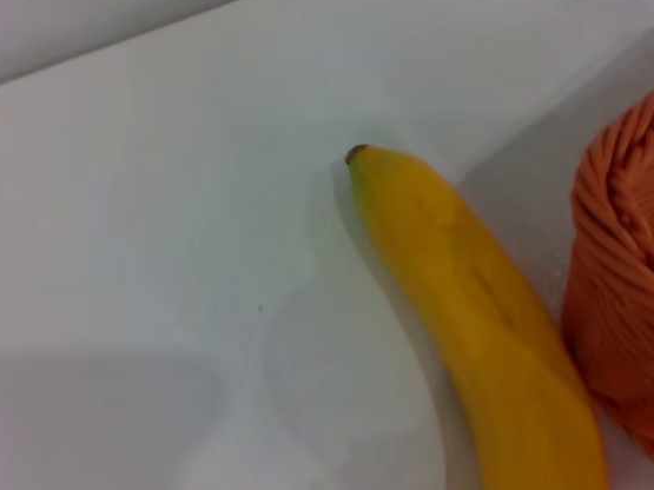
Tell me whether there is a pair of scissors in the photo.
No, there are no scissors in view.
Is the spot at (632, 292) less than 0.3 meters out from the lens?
yes
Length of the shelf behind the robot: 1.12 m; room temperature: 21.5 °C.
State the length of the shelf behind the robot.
1.12 m
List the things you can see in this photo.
A yellow banana, a reddish-orange gathered or yarn-like object, and a pale surface.
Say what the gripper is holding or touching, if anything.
The gripper doesn't appear to be holding anything in view.
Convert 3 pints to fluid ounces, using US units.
48 US fluid ounces
